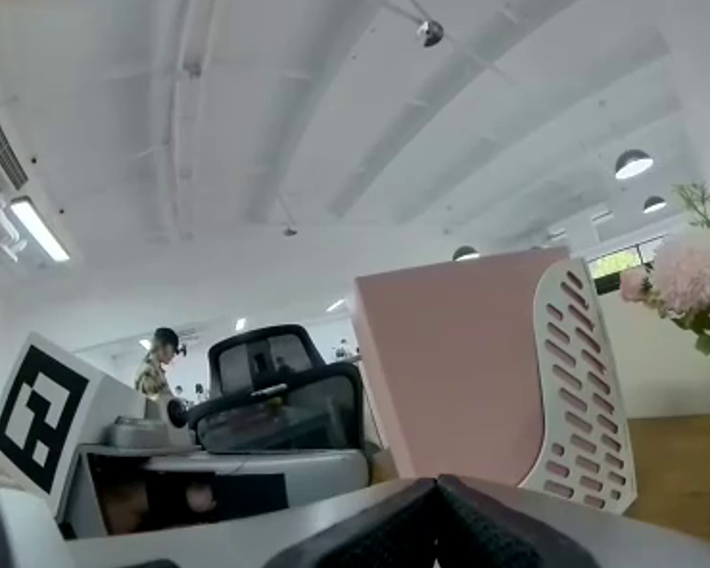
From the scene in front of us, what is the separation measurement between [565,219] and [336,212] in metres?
4.528

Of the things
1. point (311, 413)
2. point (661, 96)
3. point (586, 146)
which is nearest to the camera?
point (311, 413)

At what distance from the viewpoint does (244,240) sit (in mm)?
4698

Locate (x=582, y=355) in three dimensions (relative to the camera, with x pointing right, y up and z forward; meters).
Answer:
(0.216, -0.065, 0.215)

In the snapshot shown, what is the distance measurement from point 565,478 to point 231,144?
375.2cm

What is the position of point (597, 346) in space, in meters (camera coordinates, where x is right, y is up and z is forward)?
(0.242, -0.057, 0.220)

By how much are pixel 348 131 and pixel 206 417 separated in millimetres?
3477

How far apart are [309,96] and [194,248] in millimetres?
2822

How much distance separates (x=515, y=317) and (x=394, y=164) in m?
4.259

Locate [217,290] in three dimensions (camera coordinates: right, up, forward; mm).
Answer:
(-2146, -65, 4599)

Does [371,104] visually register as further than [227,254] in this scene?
No

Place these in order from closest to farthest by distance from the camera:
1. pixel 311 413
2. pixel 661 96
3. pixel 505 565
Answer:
pixel 505 565, pixel 311 413, pixel 661 96

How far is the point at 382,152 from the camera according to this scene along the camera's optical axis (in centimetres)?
392.3

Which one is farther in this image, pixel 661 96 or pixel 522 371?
pixel 661 96

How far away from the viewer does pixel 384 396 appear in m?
0.192

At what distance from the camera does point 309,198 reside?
14.706ft

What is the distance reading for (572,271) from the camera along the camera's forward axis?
240 millimetres

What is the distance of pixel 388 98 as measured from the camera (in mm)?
3051

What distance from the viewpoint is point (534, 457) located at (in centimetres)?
18.2

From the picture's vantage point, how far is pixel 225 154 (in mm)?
3232

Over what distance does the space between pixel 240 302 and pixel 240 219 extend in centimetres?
125.0

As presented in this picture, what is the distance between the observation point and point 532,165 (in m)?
3.901

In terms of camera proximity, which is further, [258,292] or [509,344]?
[258,292]
